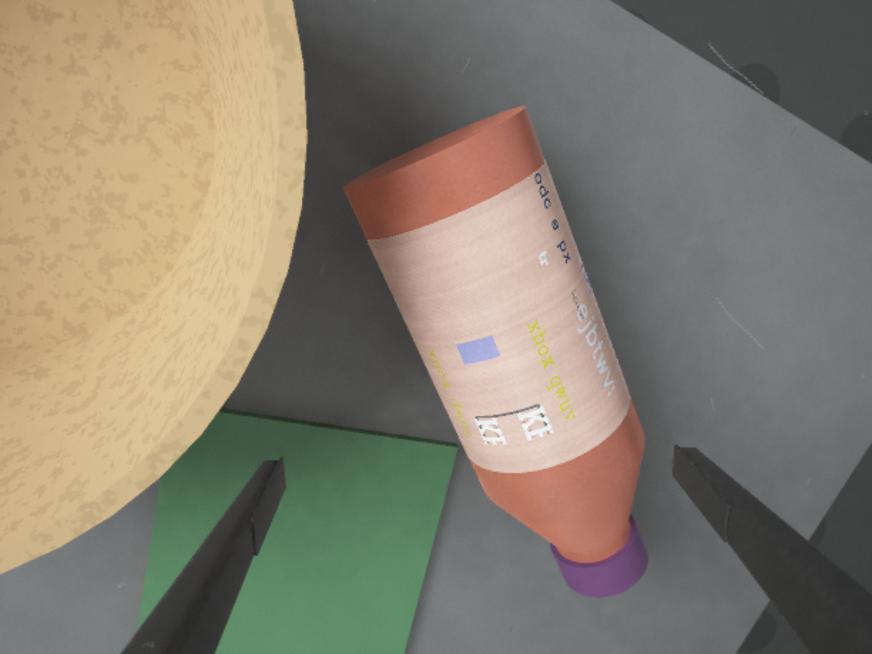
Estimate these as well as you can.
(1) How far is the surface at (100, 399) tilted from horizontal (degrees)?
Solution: Around 73°
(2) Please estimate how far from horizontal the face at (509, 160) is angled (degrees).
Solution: Around 28°
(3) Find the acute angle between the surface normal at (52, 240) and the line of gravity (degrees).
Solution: Around 0°
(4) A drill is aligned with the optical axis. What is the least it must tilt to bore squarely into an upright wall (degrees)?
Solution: Around 71°
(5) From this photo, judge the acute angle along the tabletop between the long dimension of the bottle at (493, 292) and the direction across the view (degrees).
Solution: Around 67°
